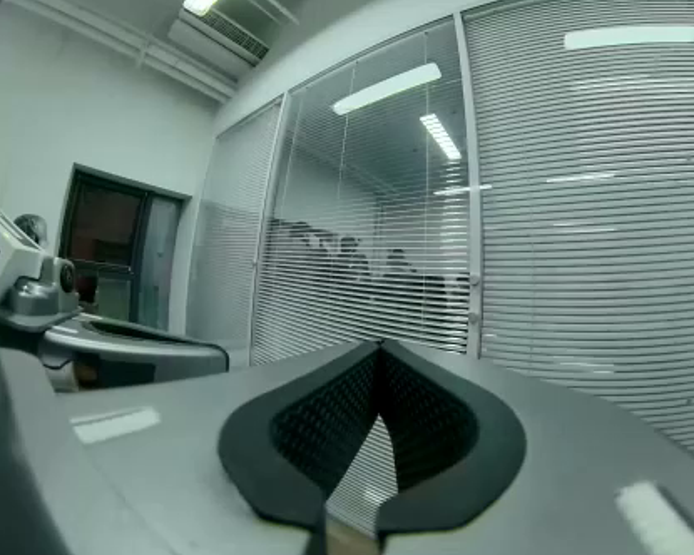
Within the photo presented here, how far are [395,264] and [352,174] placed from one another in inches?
18.10

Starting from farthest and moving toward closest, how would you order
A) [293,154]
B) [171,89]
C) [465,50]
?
1. [171,89]
2. [293,154]
3. [465,50]

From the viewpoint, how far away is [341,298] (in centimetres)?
103.1

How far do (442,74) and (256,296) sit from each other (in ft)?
4.66

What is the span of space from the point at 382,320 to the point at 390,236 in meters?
0.31

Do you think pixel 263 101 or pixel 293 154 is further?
pixel 263 101

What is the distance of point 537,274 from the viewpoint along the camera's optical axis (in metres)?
0.59

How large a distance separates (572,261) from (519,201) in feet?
0.78

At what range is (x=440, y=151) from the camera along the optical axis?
78.4 cm

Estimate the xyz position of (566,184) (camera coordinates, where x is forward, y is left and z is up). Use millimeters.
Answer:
(526, -626, 245)

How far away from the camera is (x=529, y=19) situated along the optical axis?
1.689 feet

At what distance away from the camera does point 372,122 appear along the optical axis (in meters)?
0.99

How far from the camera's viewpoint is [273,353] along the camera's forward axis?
1278 millimetres

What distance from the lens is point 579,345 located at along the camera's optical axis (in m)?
0.52

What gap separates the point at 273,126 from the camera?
1510 mm

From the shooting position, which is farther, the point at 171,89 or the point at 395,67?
the point at 171,89

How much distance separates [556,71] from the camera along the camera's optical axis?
0.49 meters

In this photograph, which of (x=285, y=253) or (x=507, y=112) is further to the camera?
(x=285, y=253)

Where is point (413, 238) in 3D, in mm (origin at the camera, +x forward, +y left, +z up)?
(847, -231, 134)

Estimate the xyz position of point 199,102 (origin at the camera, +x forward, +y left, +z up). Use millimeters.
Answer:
(2366, 1816, 1931)

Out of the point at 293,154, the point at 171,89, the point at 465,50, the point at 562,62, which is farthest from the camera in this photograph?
the point at 171,89

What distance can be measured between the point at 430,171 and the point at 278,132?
3.631 ft

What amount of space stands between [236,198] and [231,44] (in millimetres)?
1916
